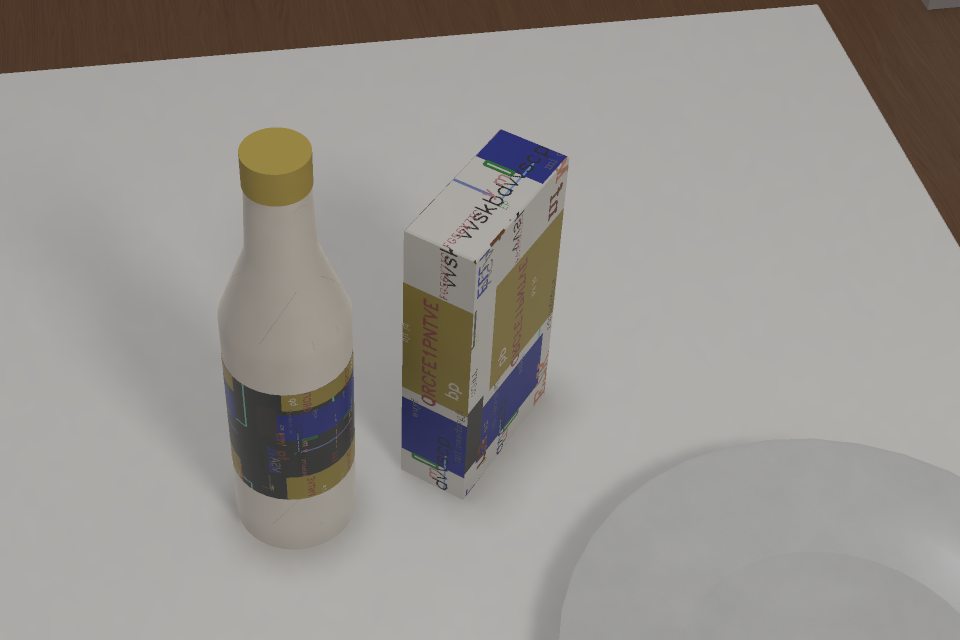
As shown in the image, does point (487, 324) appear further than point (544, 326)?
No

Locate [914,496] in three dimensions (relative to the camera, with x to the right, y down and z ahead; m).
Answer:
(0.220, 0.089, 0.825)

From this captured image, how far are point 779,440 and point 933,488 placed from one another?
0.263ft

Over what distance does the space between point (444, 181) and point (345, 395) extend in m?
0.284

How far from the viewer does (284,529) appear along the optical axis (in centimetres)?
79.6

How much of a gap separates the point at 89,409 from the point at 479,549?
224 millimetres

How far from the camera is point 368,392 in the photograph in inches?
34.70

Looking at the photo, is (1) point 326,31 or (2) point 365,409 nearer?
(2) point 365,409

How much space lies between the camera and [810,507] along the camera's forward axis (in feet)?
2.707

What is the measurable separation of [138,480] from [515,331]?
0.210 m

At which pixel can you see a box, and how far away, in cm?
(479, 309), 73.9 cm

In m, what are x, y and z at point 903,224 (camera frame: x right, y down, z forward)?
(0.258, -0.058, 0.995)

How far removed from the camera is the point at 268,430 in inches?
29.26

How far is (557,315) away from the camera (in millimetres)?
928

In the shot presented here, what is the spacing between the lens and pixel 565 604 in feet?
2.501

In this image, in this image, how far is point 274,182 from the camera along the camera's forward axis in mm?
655

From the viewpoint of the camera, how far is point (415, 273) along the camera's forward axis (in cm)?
73.8

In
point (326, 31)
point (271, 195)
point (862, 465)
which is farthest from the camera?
point (326, 31)
